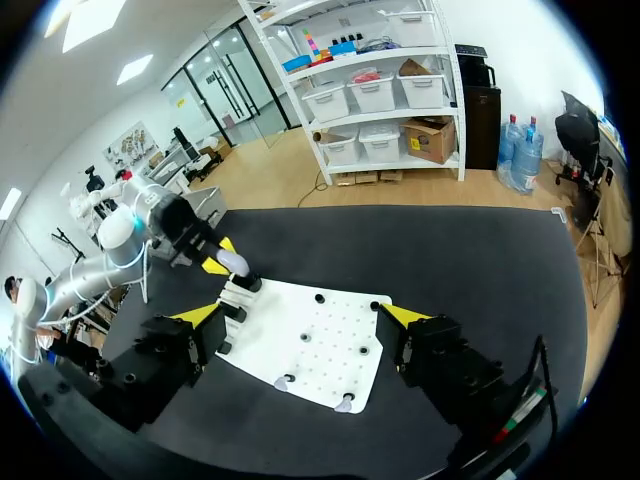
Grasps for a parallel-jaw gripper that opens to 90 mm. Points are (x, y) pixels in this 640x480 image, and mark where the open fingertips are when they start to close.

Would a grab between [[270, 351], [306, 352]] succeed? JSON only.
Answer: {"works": false, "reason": "misses"}

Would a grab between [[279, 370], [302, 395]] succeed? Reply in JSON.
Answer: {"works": true}

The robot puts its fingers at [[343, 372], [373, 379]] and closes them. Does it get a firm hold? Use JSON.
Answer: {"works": false, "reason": "misses"}

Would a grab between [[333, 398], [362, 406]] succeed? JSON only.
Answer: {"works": true}

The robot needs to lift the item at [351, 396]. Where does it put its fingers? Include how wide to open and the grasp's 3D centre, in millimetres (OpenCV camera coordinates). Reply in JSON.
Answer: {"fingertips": [[333, 397], [363, 406]], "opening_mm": 37, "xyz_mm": [45, 190, 178]}

